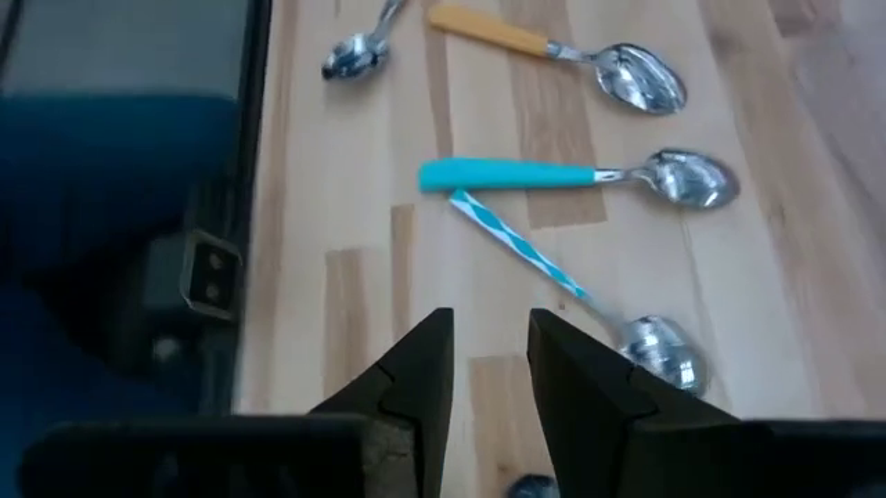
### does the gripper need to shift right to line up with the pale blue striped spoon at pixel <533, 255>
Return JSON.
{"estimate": true}

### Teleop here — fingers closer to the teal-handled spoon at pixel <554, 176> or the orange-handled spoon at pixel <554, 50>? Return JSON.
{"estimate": "teal-handled spoon"}

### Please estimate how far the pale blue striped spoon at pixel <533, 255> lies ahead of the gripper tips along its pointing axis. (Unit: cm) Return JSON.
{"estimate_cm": 15}

